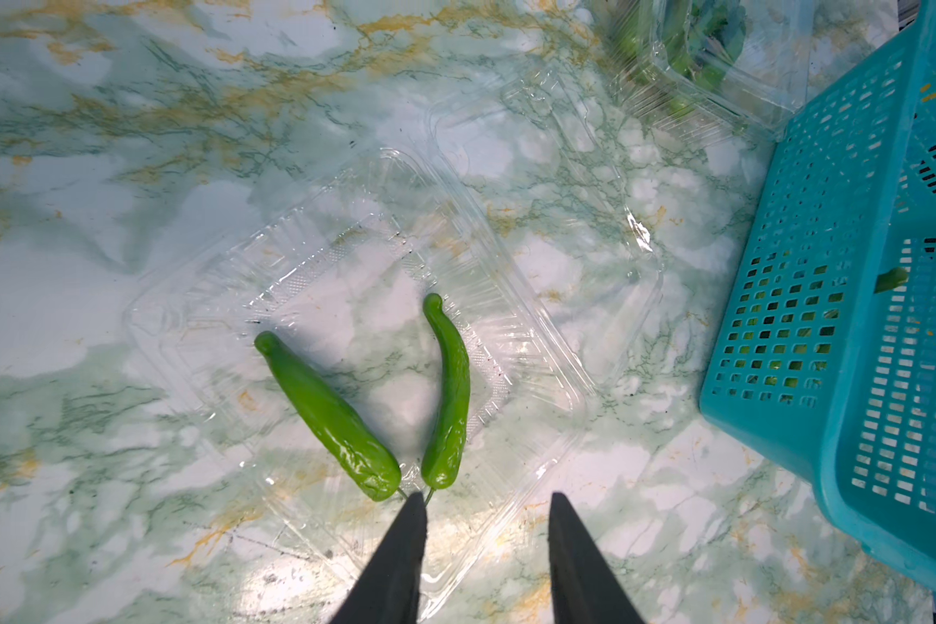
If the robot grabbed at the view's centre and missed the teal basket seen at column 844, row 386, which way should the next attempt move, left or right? Right.
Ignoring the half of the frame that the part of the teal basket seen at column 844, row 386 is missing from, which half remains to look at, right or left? Right.
